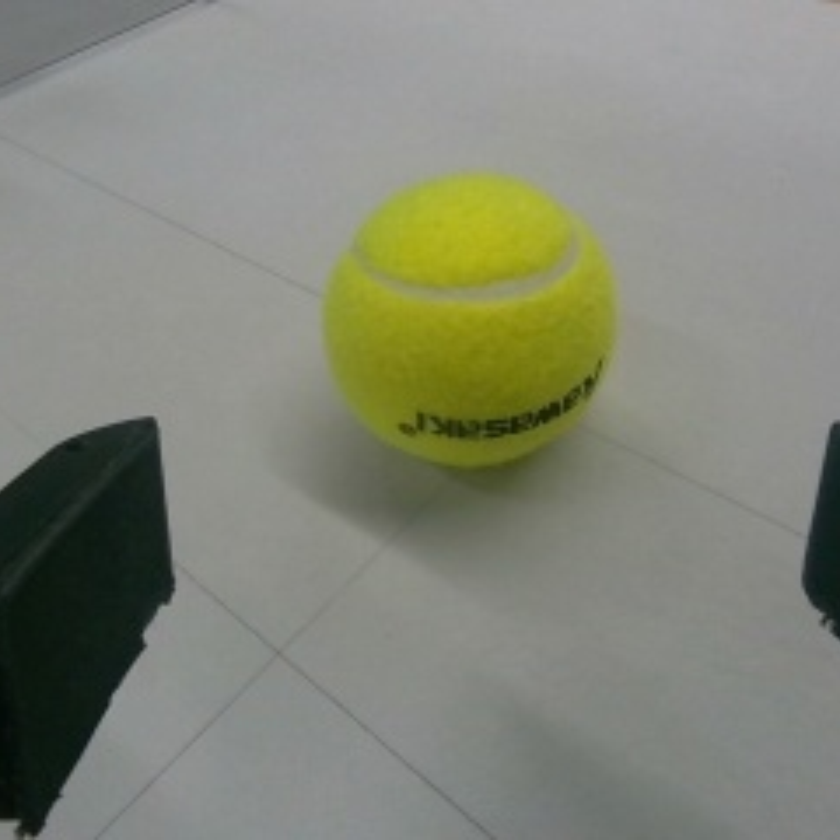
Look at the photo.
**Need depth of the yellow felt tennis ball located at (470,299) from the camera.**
14.7 centimetres.

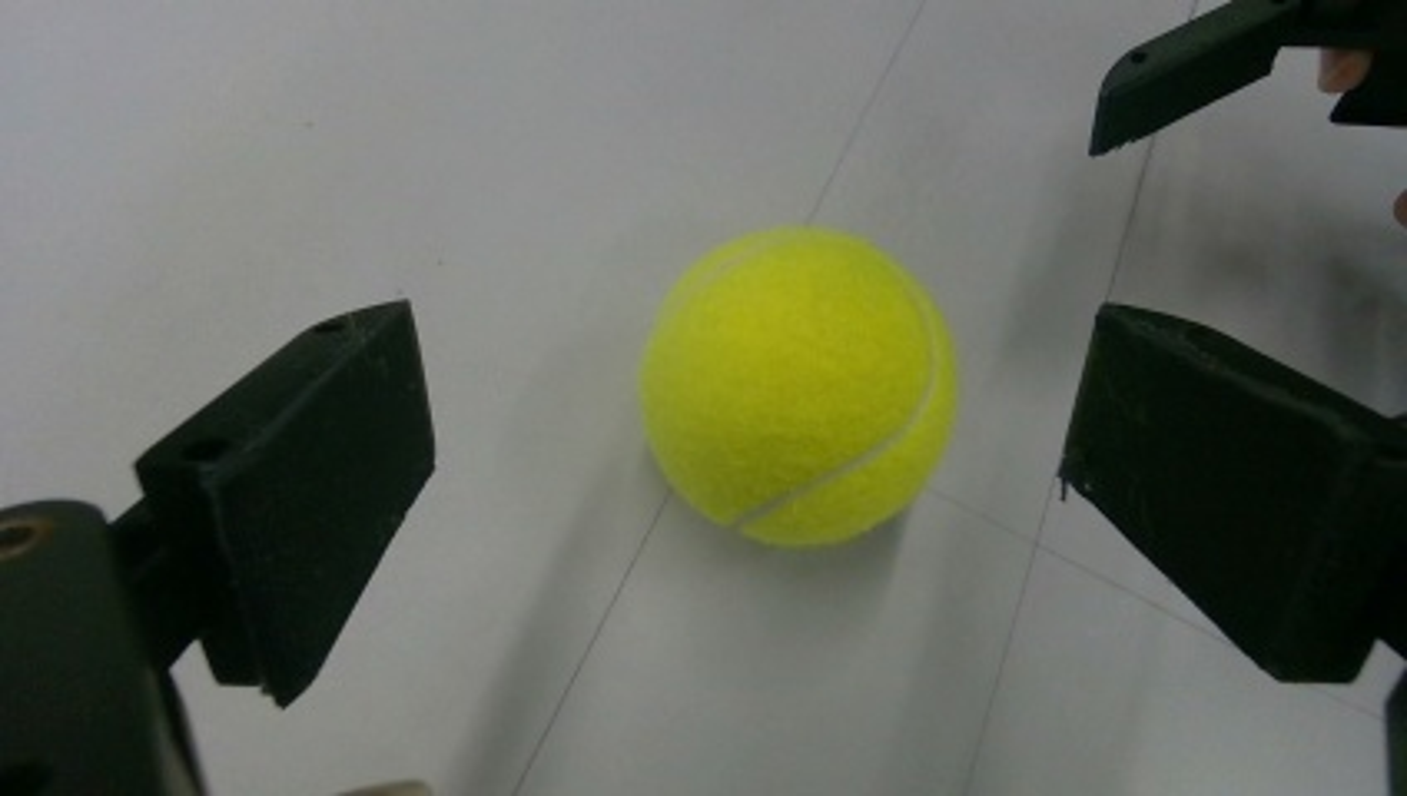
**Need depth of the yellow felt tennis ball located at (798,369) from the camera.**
12.8 centimetres.

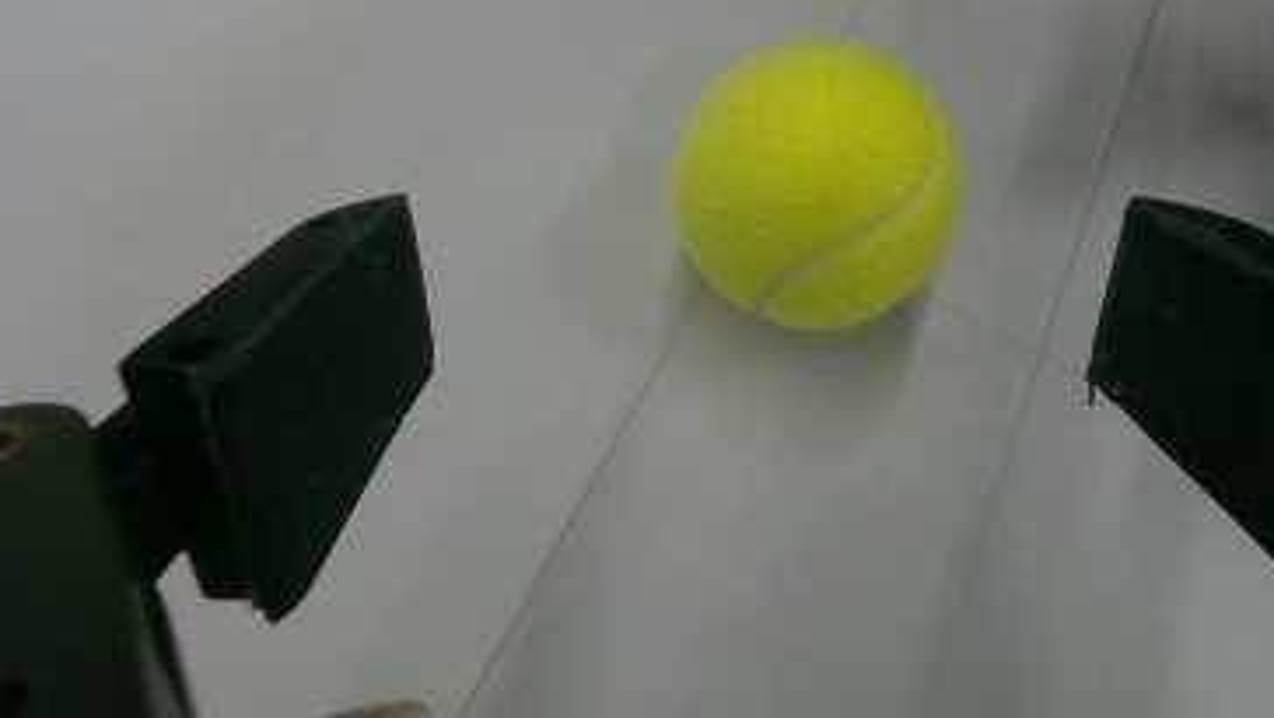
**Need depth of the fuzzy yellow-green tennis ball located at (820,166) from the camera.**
15.3 centimetres.

